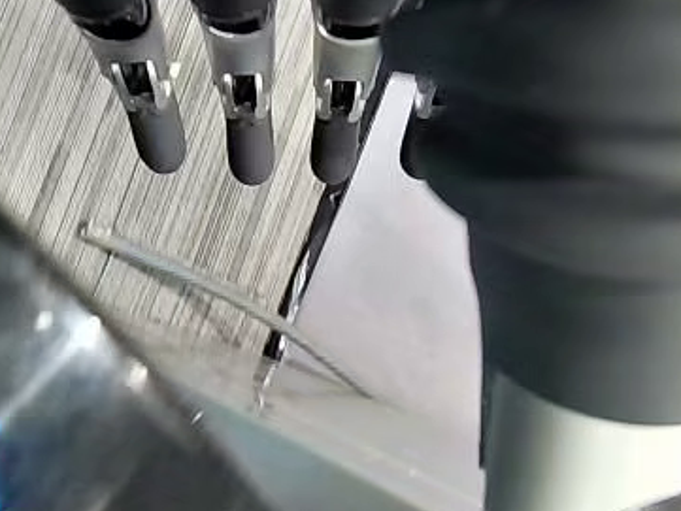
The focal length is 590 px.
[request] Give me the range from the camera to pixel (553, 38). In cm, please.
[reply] Roughly 5.1 centimeters.
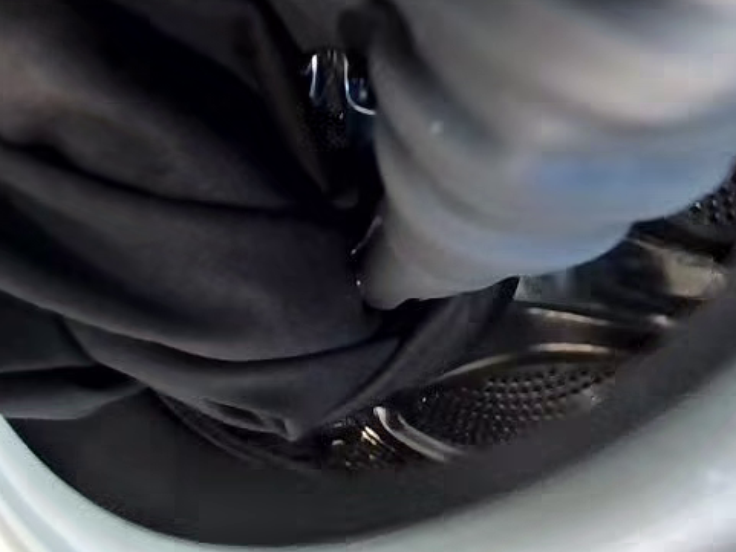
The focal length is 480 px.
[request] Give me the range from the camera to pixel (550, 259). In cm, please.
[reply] Roughly 8.0 centimeters.
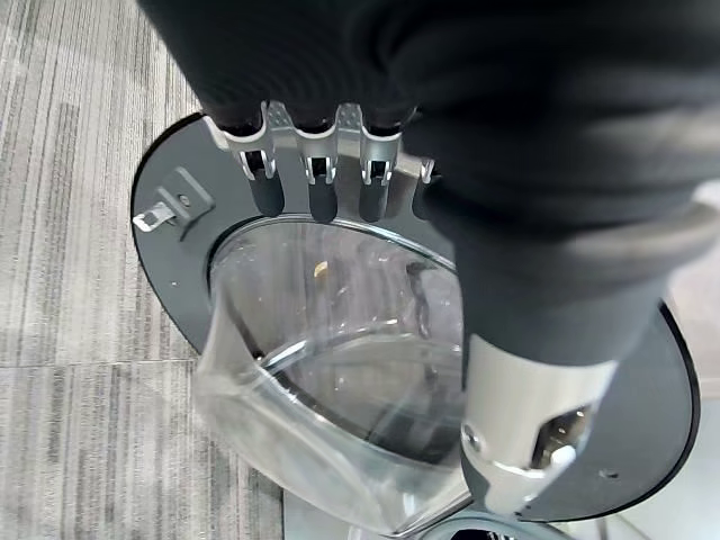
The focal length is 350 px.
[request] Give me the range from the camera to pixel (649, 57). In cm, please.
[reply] Roughly 4.0 centimeters.
